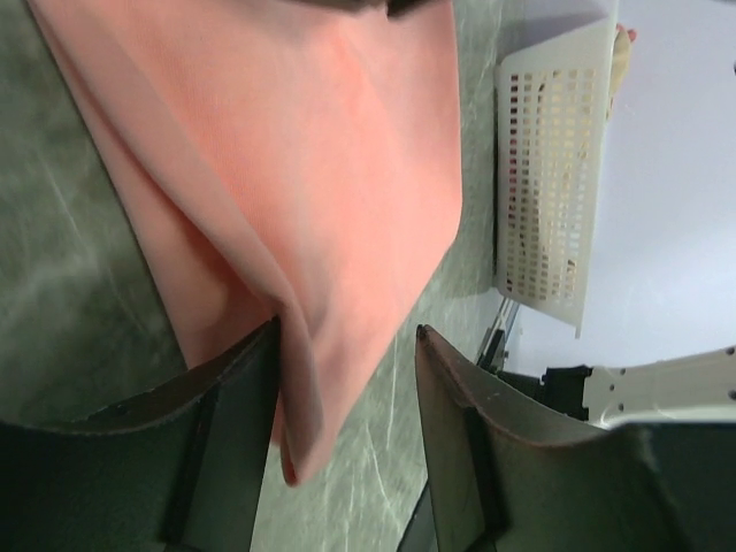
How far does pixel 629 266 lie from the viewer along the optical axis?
0.693m

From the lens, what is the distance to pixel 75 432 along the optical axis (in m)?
0.046

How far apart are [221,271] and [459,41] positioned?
30.0 cm

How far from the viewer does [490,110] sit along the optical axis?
45.9cm

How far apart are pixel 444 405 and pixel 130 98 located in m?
0.102

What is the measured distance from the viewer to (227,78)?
0.418 ft

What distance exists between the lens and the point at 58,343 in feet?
0.348

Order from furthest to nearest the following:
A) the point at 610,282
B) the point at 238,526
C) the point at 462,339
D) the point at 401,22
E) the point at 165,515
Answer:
the point at 610,282
the point at 462,339
the point at 401,22
the point at 238,526
the point at 165,515

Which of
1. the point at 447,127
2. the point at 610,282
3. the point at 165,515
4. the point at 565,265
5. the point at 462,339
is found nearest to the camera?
the point at 165,515

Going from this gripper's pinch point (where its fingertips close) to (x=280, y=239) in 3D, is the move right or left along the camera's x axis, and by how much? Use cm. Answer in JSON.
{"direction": "left", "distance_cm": 2.3}

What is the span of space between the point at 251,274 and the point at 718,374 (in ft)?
1.261

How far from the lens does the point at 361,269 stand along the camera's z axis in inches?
8.08

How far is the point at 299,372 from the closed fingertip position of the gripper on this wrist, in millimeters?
25

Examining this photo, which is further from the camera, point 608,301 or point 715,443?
point 608,301

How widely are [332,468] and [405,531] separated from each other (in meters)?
0.172

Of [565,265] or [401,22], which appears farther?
[565,265]

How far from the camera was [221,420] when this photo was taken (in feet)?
0.289

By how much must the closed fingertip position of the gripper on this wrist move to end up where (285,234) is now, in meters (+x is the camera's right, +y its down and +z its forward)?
(-0.022, -0.033, 0.005)

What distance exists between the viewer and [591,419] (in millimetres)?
442

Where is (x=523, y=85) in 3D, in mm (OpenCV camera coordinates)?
(155, -190, 439)

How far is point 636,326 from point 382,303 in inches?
26.30

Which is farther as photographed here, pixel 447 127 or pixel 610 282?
pixel 610 282

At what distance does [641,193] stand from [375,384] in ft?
1.852

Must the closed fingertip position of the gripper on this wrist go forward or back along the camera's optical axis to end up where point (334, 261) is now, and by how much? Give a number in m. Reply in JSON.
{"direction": "forward", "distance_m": 0.034}

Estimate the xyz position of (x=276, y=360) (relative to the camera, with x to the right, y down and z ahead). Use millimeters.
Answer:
(-28, 25, 138)

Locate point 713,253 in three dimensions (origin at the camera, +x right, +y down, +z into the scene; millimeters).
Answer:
(492, -36, 631)

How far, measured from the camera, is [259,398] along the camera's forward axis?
0.118 metres
